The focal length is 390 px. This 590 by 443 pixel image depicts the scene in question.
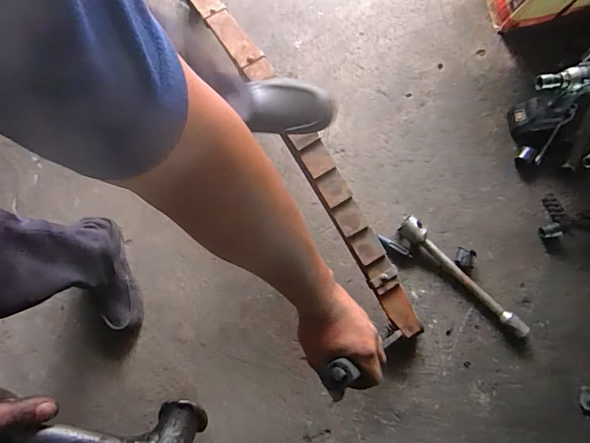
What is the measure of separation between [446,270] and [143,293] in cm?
79.4

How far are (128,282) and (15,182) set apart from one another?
0.439 meters

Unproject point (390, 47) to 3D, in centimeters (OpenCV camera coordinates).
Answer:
(28.3, -51.6, 115.0)

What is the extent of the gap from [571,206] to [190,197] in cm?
109.9

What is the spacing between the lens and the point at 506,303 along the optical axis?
3.229 feet

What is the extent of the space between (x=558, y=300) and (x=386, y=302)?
0.465 meters

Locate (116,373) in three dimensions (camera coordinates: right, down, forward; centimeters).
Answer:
(-45.2, 38.4, 97.9)

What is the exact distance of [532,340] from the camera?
38.05 inches

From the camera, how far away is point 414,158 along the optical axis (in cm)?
107.3

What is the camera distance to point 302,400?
955 mm

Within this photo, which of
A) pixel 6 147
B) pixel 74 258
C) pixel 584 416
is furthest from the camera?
pixel 6 147

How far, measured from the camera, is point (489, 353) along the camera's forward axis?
3.172 ft

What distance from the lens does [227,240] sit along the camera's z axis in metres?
0.336

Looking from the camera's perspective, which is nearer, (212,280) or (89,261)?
(89,261)

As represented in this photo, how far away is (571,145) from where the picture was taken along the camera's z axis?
1.063m

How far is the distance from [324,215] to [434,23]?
27.17 inches

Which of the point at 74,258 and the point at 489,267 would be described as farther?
the point at 489,267

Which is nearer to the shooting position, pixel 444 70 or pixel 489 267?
pixel 489 267

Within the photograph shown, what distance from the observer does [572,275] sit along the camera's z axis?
3.268 ft

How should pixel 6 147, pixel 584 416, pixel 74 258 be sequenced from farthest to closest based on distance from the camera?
pixel 6 147
pixel 584 416
pixel 74 258

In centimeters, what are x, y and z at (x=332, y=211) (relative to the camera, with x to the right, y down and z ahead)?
(8.4, -2.2, 86.8)

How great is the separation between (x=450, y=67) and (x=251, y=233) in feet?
3.487

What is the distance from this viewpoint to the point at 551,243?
1017mm
